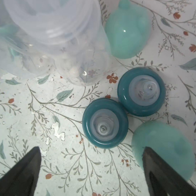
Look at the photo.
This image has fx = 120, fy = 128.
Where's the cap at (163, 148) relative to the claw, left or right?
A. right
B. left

A

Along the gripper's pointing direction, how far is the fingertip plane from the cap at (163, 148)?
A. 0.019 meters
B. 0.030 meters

B

